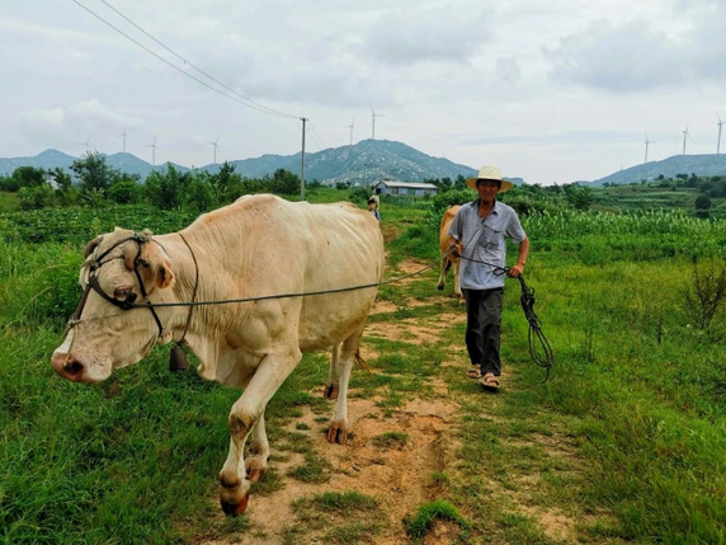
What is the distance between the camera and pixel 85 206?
28378 mm

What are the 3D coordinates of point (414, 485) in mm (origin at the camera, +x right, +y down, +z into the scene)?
(354, 1471, 3472)

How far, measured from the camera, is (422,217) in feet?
92.2

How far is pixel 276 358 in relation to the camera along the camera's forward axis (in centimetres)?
317

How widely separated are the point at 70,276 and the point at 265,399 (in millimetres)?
3909

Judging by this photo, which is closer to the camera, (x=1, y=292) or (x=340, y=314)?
(x=340, y=314)

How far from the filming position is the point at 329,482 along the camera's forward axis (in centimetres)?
347

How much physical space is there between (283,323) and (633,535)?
2.36m

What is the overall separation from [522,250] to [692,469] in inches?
107

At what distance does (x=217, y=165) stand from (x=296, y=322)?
35.9 metres

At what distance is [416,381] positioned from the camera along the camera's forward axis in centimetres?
544

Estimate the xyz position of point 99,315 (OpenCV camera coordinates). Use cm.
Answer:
(-128, 21, 243)

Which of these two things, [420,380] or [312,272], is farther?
[420,380]

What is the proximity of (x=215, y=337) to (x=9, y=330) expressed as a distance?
2986 mm

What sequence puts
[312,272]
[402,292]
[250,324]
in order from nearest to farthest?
[250,324] < [312,272] < [402,292]

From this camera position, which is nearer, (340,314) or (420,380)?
(340,314)

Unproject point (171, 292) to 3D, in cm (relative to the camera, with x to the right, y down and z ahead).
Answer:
(-105, 11, 275)

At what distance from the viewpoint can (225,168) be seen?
3219 cm

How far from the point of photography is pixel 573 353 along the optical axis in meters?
5.85

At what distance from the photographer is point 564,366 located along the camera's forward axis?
551 centimetres

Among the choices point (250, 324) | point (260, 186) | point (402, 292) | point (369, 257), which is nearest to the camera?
point (250, 324)

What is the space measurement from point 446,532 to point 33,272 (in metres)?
6.11

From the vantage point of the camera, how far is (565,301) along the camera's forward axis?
8.45m
